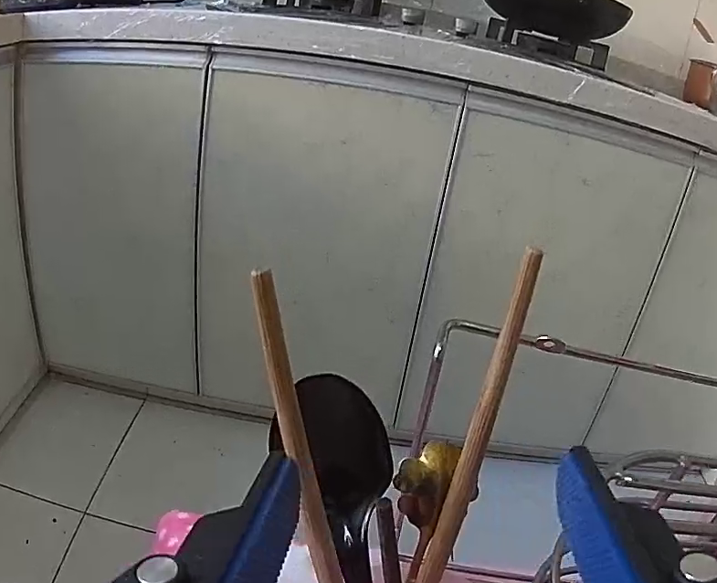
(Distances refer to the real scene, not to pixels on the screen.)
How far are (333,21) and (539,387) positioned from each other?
753mm

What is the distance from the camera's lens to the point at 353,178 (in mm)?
873

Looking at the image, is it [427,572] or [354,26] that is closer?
[427,572]

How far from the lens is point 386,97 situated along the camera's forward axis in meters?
0.810

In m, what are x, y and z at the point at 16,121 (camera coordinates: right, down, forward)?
(-0.634, -0.313, 0.863)

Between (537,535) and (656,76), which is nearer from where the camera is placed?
(537,535)

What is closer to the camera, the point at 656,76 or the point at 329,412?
the point at 329,412

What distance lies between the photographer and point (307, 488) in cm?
14.0

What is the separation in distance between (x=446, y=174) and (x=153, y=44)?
0.514 m

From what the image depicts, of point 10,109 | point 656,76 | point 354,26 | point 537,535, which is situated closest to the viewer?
point 354,26

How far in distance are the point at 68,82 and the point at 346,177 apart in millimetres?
519

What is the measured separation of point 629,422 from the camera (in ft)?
3.466

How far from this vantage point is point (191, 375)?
1092 mm

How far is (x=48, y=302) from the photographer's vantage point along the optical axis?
41.05 inches

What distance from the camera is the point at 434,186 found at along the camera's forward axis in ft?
2.844

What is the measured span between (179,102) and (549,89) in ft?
1.872

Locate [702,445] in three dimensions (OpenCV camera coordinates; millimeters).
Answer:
(774, 348, 1073)

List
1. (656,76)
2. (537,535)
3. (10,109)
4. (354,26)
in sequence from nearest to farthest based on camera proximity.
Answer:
1. (354,26)
2. (10,109)
3. (537,535)
4. (656,76)

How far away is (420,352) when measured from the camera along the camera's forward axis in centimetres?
101.5

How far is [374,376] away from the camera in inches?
41.45

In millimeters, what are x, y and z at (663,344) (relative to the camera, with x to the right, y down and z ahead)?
(578, 99, 959)

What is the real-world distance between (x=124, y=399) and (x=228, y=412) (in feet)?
0.787

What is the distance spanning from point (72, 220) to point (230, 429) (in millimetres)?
523
